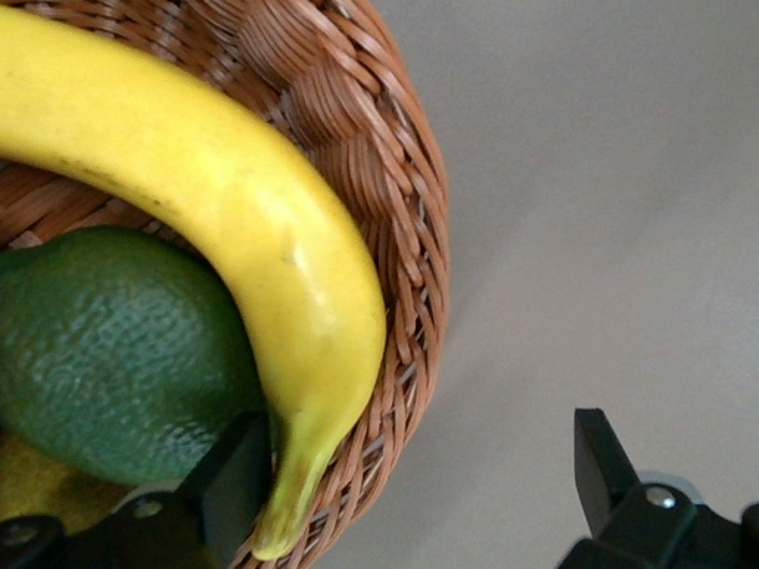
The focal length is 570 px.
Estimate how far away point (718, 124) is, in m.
0.244
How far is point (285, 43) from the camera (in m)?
0.153
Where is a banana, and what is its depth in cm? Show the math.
Position in the image: (84, 108)
Edge pixels: (61, 24), (340, 442)
Size in the image = sqrt((340 - 61)^2 + (442 - 24)^2) = 503 px
Real size: about 12.1 cm
Depth = focal length * real size / size in the image = 570 * 12.1 / 503 = 13.7 cm
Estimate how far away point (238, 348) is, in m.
0.142
